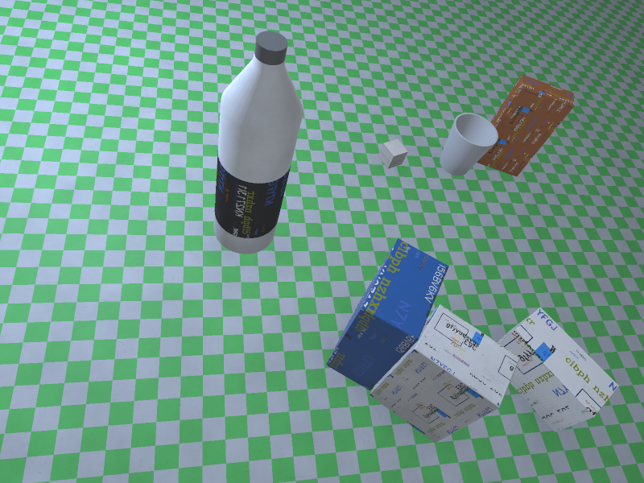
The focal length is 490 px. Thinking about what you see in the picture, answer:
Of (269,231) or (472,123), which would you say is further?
(472,123)

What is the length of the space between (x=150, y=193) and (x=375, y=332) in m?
0.400

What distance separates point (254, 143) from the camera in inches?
20.30

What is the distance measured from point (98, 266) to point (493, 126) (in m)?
0.650

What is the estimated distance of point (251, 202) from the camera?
1.958 feet

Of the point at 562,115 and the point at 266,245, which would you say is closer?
the point at 266,245

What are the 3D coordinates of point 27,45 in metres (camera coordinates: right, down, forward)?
(-0.493, -0.328, 0.827)

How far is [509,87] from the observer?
41.77 inches

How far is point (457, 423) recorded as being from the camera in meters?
0.540

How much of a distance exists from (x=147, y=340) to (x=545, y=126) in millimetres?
687

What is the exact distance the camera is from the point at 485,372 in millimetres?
493

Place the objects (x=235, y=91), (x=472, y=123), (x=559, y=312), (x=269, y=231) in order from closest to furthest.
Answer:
(x=235, y=91) < (x=269, y=231) < (x=559, y=312) < (x=472, y=123)

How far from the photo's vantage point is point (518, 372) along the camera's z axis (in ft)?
2.127

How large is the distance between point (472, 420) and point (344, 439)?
0.153 metres

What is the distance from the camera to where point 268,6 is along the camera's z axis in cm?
103.6

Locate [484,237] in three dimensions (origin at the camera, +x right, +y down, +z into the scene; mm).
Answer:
(265, -7, 807)

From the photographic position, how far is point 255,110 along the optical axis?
49.3cm

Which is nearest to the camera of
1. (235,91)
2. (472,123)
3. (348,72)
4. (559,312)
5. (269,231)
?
(235,91)

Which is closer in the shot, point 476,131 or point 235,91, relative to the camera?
point 235,91

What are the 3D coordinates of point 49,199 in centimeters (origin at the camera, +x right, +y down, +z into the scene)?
(-37.3, -5.8, 67.6)

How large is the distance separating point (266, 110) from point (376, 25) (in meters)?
0.704

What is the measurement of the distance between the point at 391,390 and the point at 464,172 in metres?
0.447

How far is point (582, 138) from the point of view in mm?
1014
